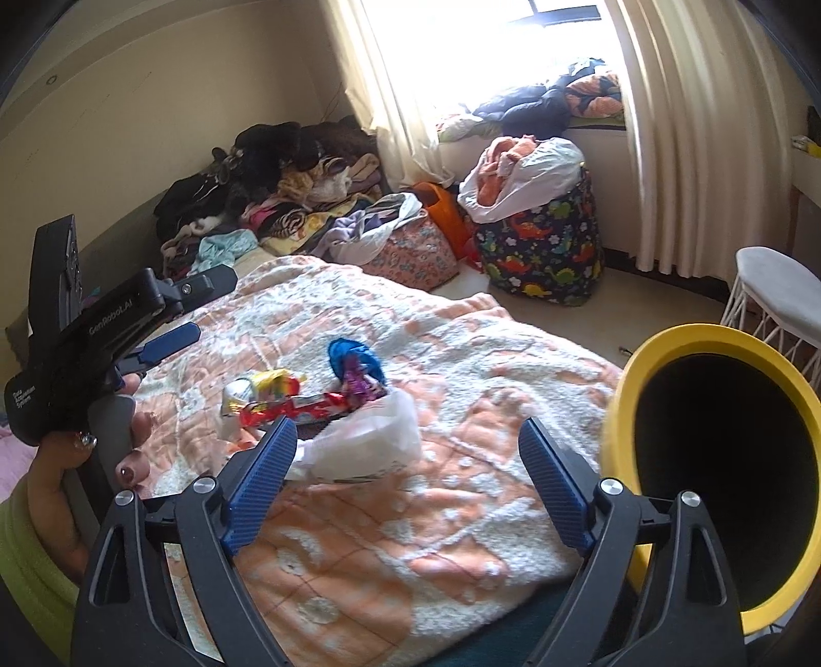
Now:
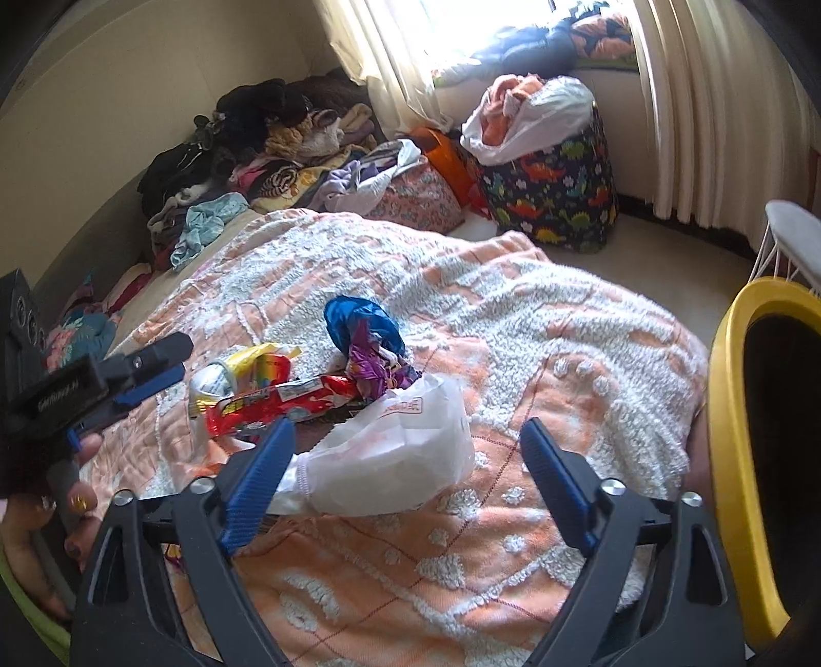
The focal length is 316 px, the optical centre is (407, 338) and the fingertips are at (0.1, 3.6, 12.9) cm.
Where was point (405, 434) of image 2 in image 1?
[375, 420]
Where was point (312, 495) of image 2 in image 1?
[313, 465]
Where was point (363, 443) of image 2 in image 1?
[348, 427]
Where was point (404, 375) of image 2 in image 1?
[382, 395]
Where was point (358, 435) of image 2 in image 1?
[346, 424]
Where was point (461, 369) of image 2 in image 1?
[424, 396]
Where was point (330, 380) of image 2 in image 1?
[330, 395]
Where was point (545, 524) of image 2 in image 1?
[473, 502]
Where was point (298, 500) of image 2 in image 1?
[303, 469]
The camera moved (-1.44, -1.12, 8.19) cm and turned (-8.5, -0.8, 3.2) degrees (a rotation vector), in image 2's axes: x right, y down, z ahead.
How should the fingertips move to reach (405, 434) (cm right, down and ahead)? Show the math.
In image 1: (375, 420)
Lens distortion: small
Without the rotation = (375, 420) rotated by (8.5, 0.8, -3.2) degrees = (383, 373)
Disparity in y = 373 - 434 = -61 px
Pixels from centre = 373 - 338 = 35 px
Depth = (focal length * move down - pixels from centre * move ahead) / disparity = (316 * (-1.12) - 35 * 8.19) / (-61) = (-353.92 - 286.65) / (-61) = -640.57 / (-61) = 10.5 cm
Right of the camera = (x - centre x) * depth / focal length = (405 - 407) * 10.5 / 316 = -0.1 cm
Down from the camera = (y - centre y) * depth / focal length = (434 - 338) * 10.5 / 316 = 3.2 cm
Offset = (right, down, depth) - fingertips = (-0.1, 3.2, 10.5) - (0.1, 3.6, 12.9) = (-0.2, -0.4, -2.4) cm
Between the fingers? yes
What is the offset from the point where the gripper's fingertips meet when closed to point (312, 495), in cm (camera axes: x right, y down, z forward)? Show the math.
In image 1: (313, 465)
Lens distortion: large, but it mostly cancels out here
Without the rotation = (313, 465) rotated by (8.5, 0.8, -3.2) degrees = (328, 417)
Disparity in y = 417 - 495 = -78 px
Pixels from centre = 417 - 338 = 79 px
Depth = (focal length * move down - pixels from centre * move ahead) / disparity = (316 * (-1.12) - 79 * 8.19) / (-78) = (-353.92 - 647.01) / (-78) = -1000.93 / (-78) = 12.8 cm
Right of the camera: about -4.4 cm
Down from the camera: about 7.3 cm
Offset = (right, down, depth) - fingertips = (-4.4, 7.3, 12.8) - (0.1, 3.6, 12.9) = (-4.5, 3.7, -0.1) cm
Between the fingers? no
